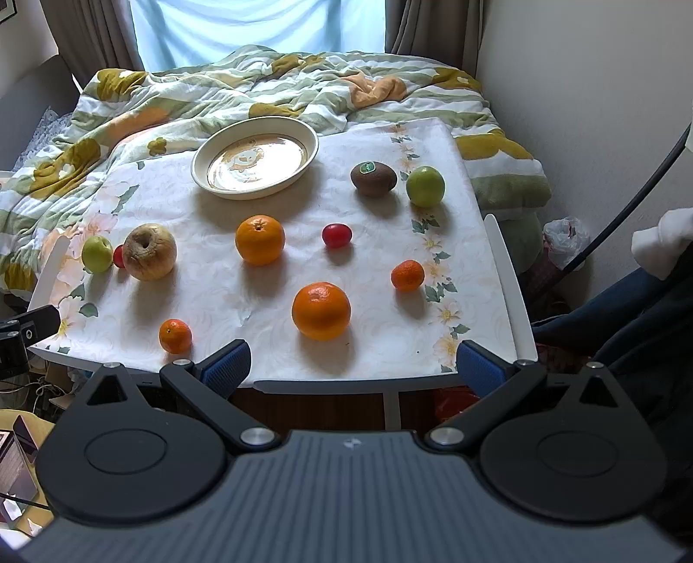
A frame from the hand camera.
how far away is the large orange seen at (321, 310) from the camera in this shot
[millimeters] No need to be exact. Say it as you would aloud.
two hundred ninety millimetres

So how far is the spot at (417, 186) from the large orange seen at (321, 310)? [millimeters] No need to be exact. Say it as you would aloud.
two hundred six millimetres

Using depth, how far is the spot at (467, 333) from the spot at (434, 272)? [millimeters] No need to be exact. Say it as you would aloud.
eighty-two millimetres

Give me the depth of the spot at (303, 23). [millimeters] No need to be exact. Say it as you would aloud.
one thousand two hundred thirty-two millimetres

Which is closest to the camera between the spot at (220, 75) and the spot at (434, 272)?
the spot at (434, 272)

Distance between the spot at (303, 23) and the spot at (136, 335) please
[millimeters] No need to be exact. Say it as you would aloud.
one thousand five hundred sixty-three millimetres

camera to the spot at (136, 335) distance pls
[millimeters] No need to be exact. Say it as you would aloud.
three hundred nine millimetres

